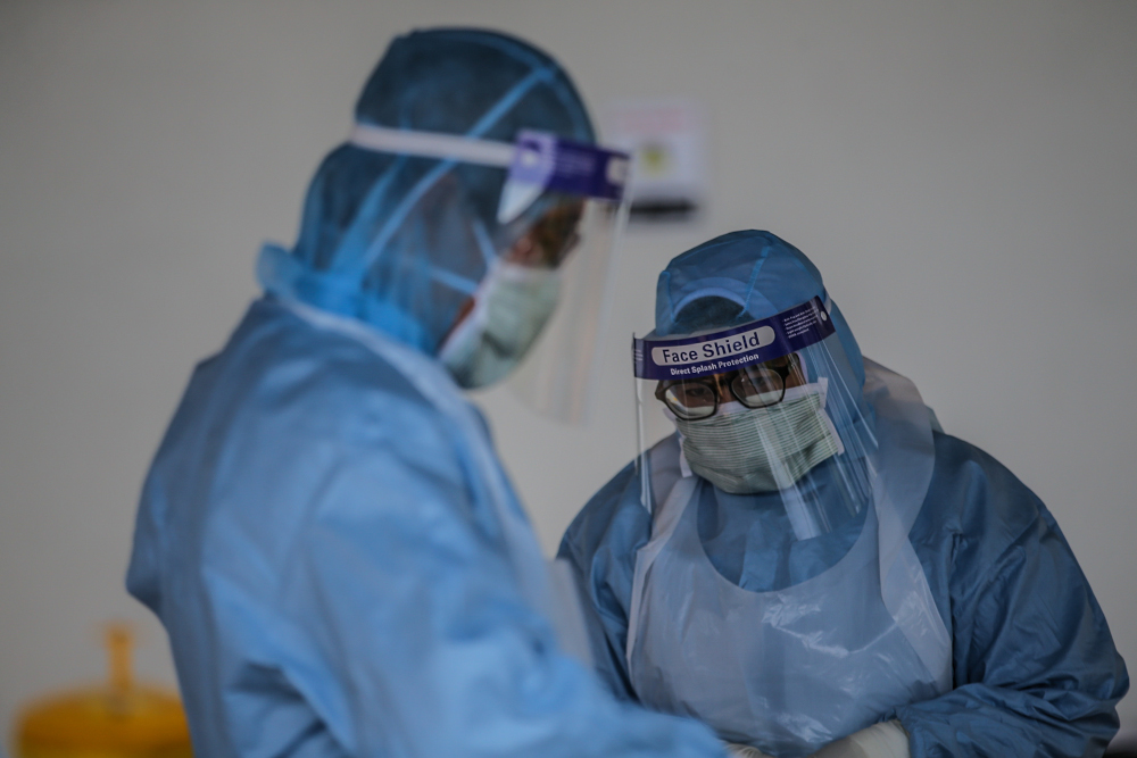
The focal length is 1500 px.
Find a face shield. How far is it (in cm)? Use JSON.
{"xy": [522, 253], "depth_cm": 113.1}
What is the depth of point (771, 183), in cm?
179.7
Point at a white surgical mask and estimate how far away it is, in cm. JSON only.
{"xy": [761, 442], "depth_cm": 140.2}
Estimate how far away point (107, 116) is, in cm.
177.0
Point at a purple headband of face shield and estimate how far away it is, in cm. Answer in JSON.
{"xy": [732, 346], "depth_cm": 137.3}
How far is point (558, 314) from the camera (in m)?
1.19
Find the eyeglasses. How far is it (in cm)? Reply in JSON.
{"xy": [738, 385], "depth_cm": 140.1}
